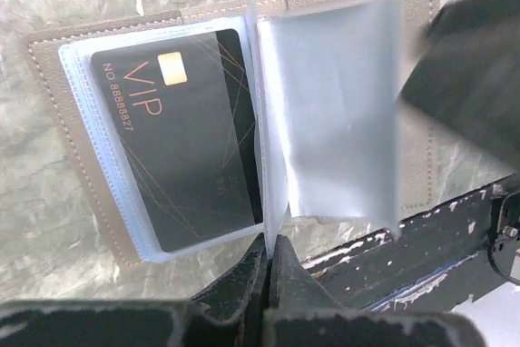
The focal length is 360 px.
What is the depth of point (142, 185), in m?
0.16
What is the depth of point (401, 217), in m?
0.26
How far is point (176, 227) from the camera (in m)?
0.18
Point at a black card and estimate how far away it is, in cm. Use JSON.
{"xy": [176, 94], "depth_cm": 15.8}
